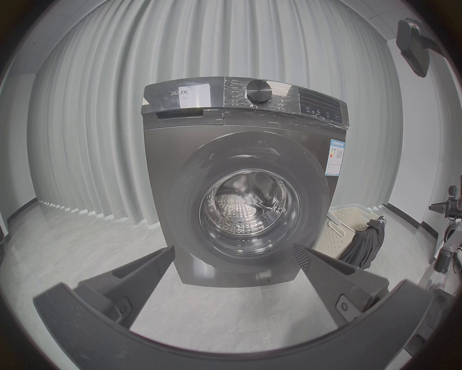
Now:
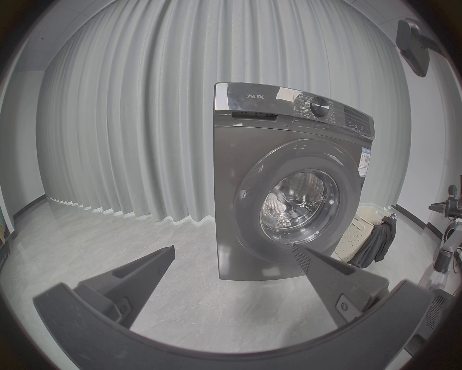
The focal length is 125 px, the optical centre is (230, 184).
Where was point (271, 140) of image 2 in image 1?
[199, 138]
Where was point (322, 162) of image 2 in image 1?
[265, 160]
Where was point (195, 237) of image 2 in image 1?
hidden
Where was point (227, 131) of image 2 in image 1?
[154, 133]
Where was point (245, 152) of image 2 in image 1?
[174, 153]
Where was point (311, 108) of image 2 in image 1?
[247, 94]
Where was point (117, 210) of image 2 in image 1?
[99, 212]
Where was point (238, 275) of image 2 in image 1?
[200, 280]
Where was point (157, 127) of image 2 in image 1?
[128, 130]
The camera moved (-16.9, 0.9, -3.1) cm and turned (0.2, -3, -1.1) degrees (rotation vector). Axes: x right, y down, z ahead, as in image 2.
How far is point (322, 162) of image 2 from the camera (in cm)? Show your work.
Match in image 1: (265, 160)
Lens distortion: too large to triangulate
Depth ~ 31.1 cm
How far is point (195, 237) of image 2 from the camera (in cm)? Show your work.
Match in image 1: hidden, so can't triangulate
Depth ~ 87.9 cm
